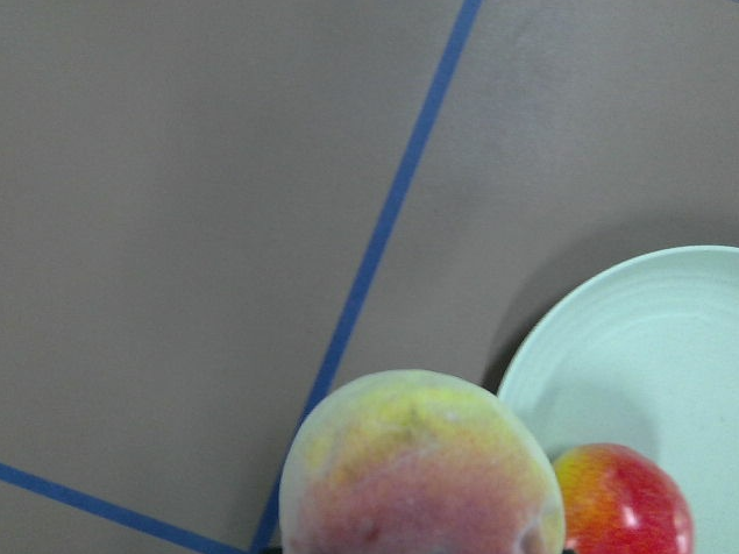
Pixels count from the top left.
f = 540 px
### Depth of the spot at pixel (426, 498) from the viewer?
158mm, roughly.

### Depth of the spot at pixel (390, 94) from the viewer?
317mm, roughly.

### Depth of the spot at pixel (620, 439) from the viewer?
312mm, roughly.

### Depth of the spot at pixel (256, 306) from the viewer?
318mm, roughly.

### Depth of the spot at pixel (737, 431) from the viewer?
313mm, roughly.

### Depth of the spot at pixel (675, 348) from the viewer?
313mm, roughly.

